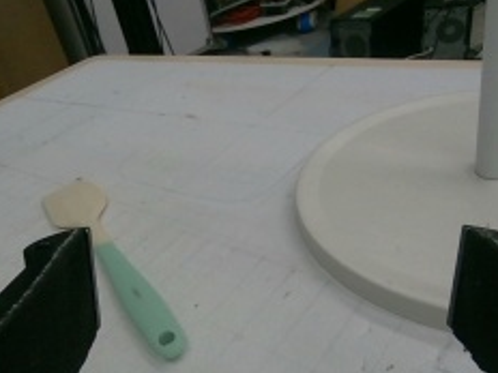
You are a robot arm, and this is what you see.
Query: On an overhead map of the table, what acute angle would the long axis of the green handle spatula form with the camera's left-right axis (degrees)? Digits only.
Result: 54
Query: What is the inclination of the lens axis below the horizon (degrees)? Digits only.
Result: 31
